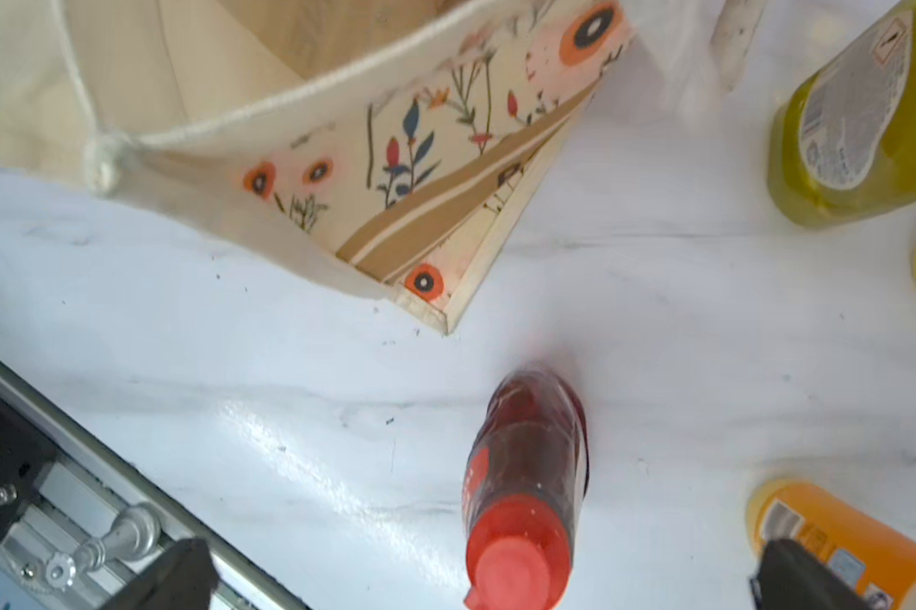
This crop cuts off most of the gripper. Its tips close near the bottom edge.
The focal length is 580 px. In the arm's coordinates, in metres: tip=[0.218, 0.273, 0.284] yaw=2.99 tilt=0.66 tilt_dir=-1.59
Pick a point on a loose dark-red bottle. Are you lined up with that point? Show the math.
Loose dark-red bottle: at (525, 469)
Where the gripper would land if it went straight down: (515, 474)
Error right in the picture: about 0.003 m
Error up in the picture: about 0.000 m
Picture right, in the arm's axes = (cos(yaw), sin(yaw)) = (cos(2.99), sin(2.99)) = (-0.989, 0.151)
Picture up, in the arm's axes = (-sin(yaw), cos(yaw)) = (-0.151, -0.989)
Move = error right * picture right + error up * picture up = 0.003 * (-0.989, 0.151) + 0.000 * (-0.151, -0.989) = (-0.003, 0.000) m
Goal = tip + move = (0.218, 0.273) + (-0.003, 0.000) = (0.215, 0.273) m
Length of the move = sqrt((-0.003)^2 + 0.000^2) = 0.003 m
Lined up (within 0.02 m)? 0.003 < 0.02, so yes
